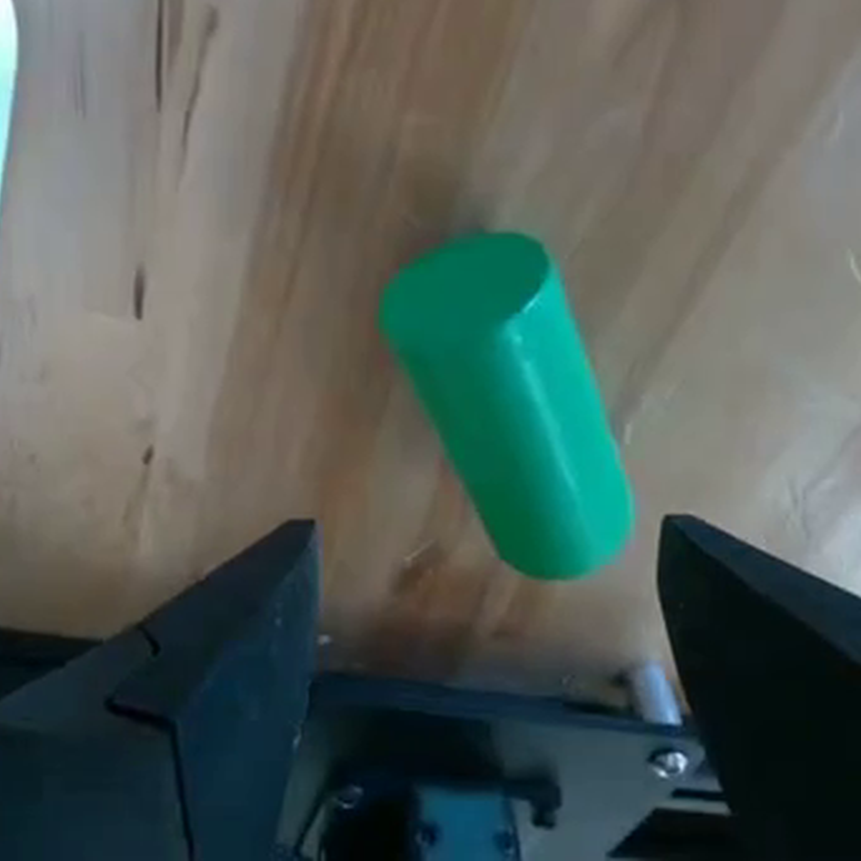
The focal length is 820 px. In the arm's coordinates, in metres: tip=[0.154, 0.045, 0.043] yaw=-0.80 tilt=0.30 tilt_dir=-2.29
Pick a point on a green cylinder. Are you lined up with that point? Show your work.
Green cylinder: pixel (480, 330)
Going straight down, the gripper lands at: (479, 399)
Gap right in the image ≈ 0.000 m
Gap up in the image ≈ 0.013 m
Image right, in the arm's axes = (cos(yaw), sin(yaw)) = (cos(-0.80), sin(-0.80)) = (0.697, -0.717)
Image up, in the arm's axes = (-sin(yaw), cos(yaw)) = (0.717, 0.697)
Move = gap right × image right + gap up × image up = 0.000 × (0.697, -0.717) + 0.013 × (0.717, 0.697) = (0.009, 0.009) m
Target = tip + move = (0.154, 0.045) + (0.009, 0.009) = (0.163, 0.054) m
Distance to move = √(0.009² + 0.009²) = 0.013 m
Lined up (within 0.02 m)? 0.013 < 0.02, so yes
